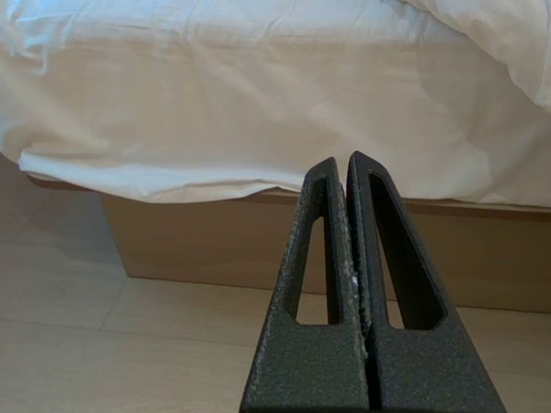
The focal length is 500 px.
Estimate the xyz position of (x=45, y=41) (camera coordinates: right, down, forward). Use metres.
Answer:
(-0.313, -0.226, 0.691)

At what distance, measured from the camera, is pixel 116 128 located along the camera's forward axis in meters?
0.744

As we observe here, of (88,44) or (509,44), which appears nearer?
(509,44)

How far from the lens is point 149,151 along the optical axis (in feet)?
2.457

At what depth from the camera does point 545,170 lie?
2.047 ft

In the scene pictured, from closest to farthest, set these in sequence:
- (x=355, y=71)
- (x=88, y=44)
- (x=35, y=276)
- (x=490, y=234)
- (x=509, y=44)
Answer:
(x=509, y=44)
(x=355, y=71)
(x=88, y=44)
(x=490, y=234)
(x=35, y=276)

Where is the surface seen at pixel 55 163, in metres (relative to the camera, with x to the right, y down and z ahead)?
(-0.335, -0.066, 0.779)

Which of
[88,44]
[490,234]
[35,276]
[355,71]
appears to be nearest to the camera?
[355,71]

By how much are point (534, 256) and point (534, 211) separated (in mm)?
178

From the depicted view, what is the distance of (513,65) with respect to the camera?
50.0cm

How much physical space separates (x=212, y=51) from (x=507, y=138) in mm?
390

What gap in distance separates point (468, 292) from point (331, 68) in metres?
0.516

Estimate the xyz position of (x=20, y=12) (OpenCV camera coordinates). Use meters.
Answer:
(-0.351, -0.268, 0.698)

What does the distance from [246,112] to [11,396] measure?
0.625m

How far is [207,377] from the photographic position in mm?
857

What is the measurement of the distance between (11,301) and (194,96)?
2.053 ft

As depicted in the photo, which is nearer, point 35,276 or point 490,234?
point 490,234

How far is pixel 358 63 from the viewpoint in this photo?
60.8cm

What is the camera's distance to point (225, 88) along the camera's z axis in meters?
0.660

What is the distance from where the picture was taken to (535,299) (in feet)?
2.881

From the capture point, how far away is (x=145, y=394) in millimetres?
839

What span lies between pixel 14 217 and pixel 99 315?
41.0cm

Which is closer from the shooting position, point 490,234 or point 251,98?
point 251,98
